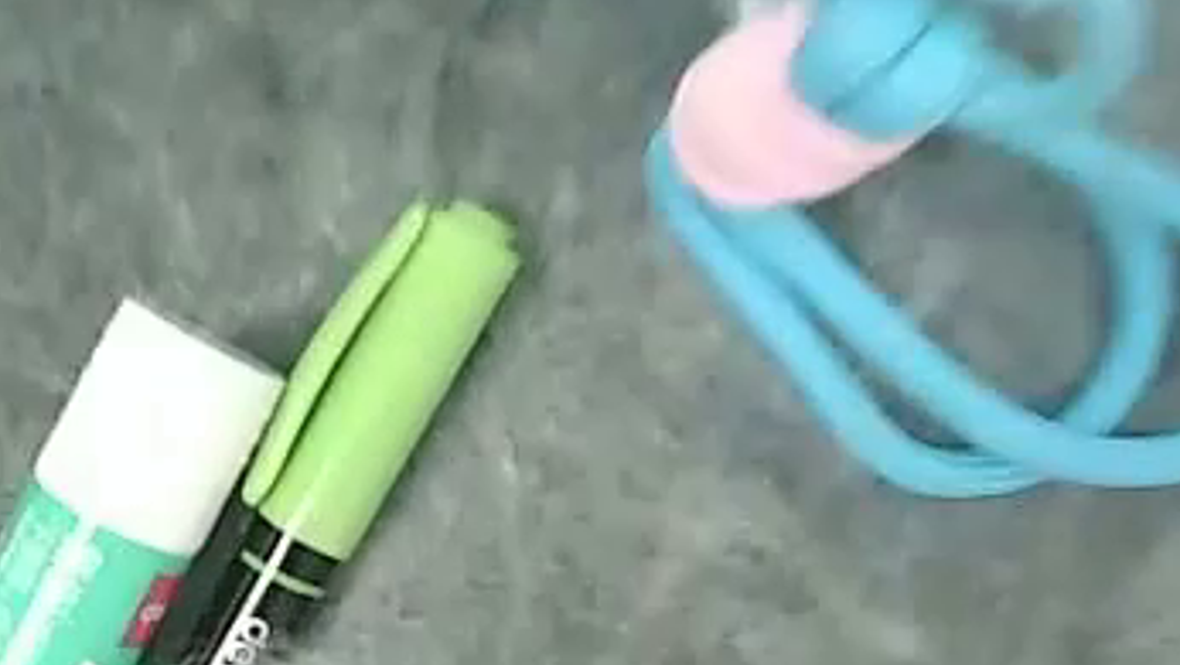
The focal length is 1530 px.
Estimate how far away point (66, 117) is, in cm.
17.6
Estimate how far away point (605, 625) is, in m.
0.185
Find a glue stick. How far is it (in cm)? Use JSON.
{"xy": [138, 468], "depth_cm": 16.3}
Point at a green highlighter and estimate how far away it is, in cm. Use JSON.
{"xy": [380, 366], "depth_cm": 17.2}
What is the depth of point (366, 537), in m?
0.183
